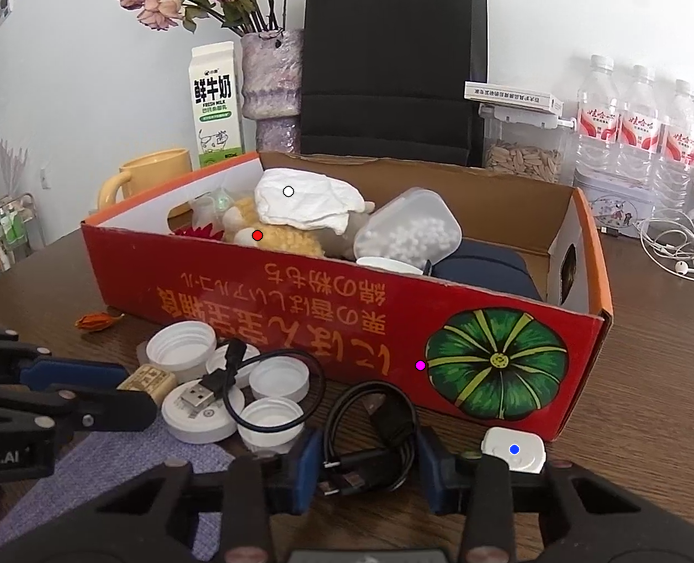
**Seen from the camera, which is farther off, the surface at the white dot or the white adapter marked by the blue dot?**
It would be the surface at the white dot.

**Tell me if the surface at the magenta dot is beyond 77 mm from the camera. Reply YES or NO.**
YES

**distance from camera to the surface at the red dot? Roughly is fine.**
Somewhere near 248 mm.

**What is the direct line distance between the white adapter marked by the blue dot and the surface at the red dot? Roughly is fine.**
186 mm

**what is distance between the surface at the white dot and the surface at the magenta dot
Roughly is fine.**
It comes to 168 mm.

